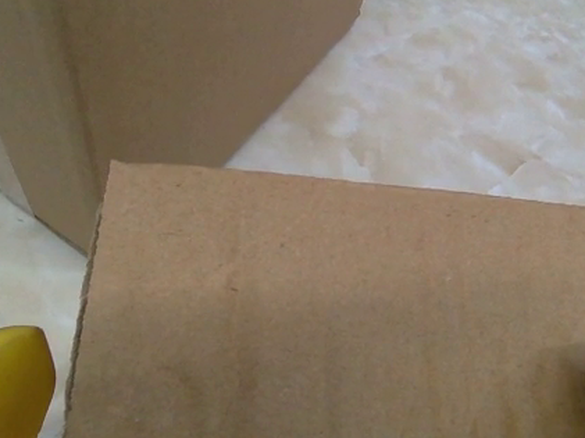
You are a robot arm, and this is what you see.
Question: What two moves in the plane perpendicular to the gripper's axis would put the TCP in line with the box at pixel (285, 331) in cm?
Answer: 0.6 cm left, 1.2 cm up

